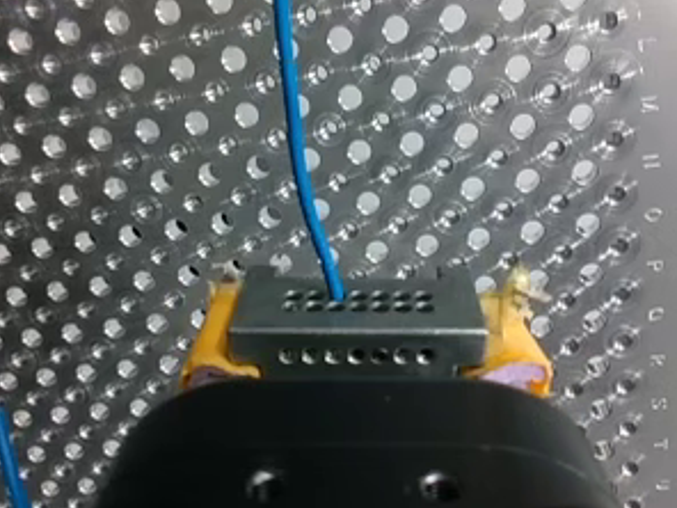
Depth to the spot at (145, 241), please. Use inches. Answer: It's about 11.2 in away.
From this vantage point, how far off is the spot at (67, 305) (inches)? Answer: About 11.9 in.
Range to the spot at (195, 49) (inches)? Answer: That's 10.1 in.
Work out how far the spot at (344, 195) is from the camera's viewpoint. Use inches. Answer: The camera is 10.5 in from the spot at (344, 195).
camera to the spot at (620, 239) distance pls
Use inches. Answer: Depth: 10.0 in.
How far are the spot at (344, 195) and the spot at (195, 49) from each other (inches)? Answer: 3.0 in
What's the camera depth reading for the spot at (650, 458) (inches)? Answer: About 11.1 in.
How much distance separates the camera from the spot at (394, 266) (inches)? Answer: 10.7 in from the camera.
